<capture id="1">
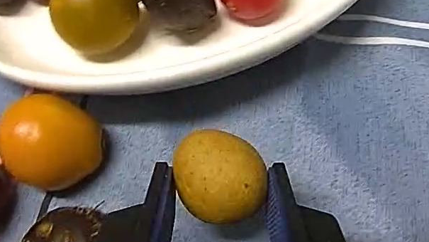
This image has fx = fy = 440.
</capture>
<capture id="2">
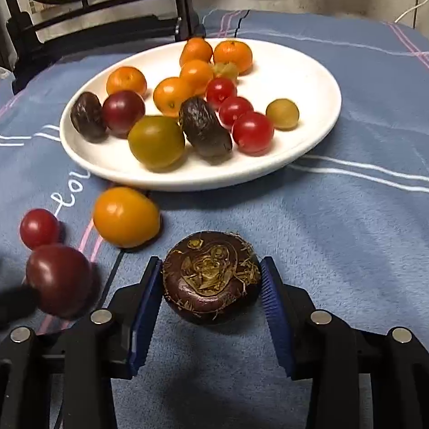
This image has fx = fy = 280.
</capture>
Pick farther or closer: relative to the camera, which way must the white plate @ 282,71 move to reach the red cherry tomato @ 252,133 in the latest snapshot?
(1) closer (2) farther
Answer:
(1)
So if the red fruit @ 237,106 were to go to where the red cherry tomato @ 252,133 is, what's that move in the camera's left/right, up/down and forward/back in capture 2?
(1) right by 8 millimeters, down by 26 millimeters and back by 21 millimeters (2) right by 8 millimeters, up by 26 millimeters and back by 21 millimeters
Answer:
(1)
